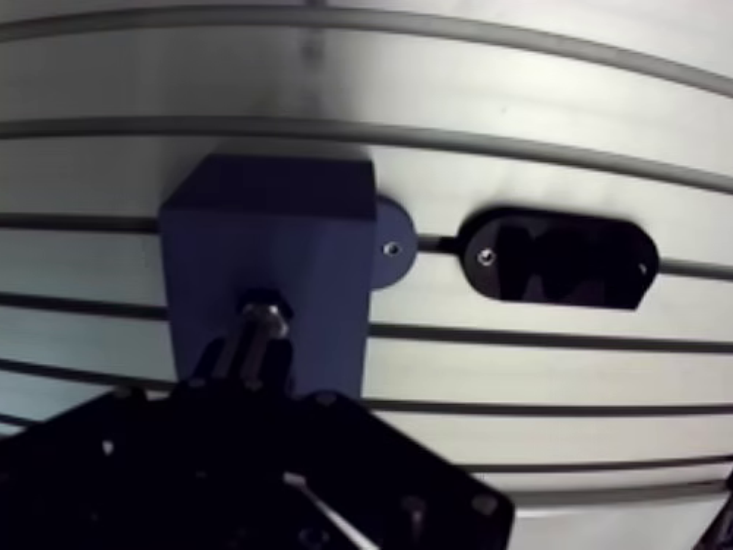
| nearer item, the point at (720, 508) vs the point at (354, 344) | The point at (354, 344). |
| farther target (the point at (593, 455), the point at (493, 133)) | The point at (593, 455). |
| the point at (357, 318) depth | 199 millimeters. |
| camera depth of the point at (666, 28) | 210 millimeters. |
